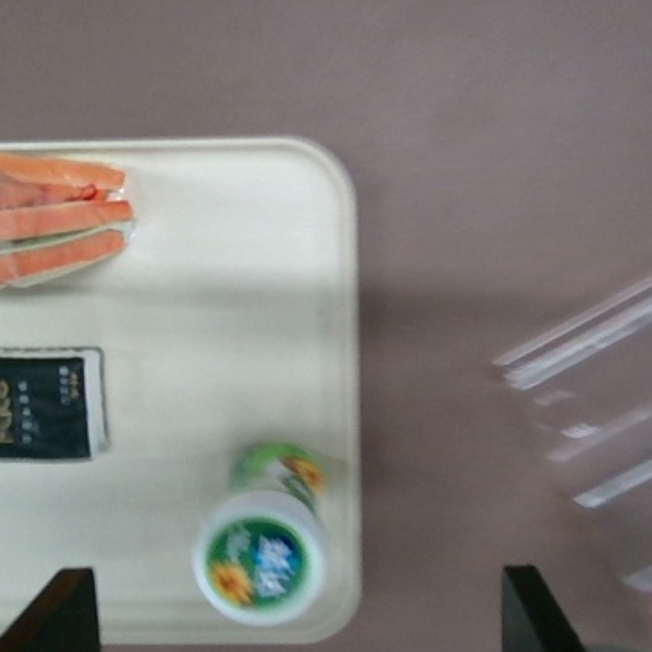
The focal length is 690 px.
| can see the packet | Yes |
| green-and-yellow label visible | Yes |
